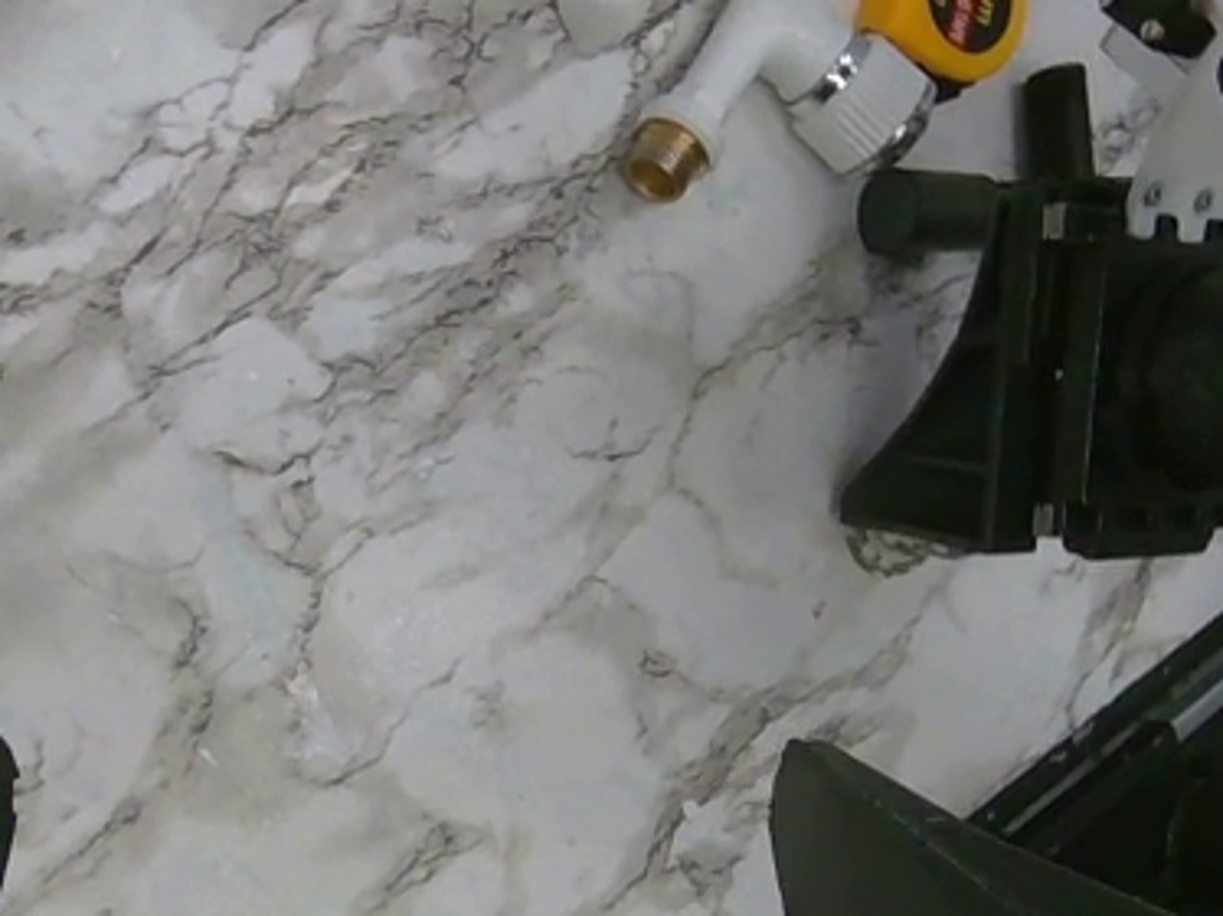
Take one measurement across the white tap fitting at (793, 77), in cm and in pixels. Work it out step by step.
Real span ≈ 7.1 cm
Opposite edges: (712, 36), (913, 138)
Span in pixels = √((913 - 712)² + (138 - 36)²) = 225 px
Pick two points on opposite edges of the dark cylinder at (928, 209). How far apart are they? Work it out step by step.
Real span ≈ 2.6 cm
Opposite edges: (928, 171), (928, 253)
Span in pixels = 253 - 171 = 82 px
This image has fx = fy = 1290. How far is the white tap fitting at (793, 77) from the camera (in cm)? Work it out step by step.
Distance = focal length × real span / span in pixels = 1290 × 7.1 / 225 = 40.7 cm
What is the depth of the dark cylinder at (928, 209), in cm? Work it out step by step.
Distance = focal length × real span / span in pixels = 1290 × 2.6 / 82 = 40.9 cm
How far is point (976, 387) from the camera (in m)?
0.374
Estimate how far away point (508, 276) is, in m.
0.380
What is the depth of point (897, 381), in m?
0.450
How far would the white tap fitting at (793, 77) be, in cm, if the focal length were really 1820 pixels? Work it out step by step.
Distance = focal length × real span / span in pixels = 1820 × 7.1 / 225 = 57.4 cm
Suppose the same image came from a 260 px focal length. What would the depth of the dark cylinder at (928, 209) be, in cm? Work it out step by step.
Distance = focal length × real span / span in pixels = 260 × 2.6 / 82 = 8.2 cm
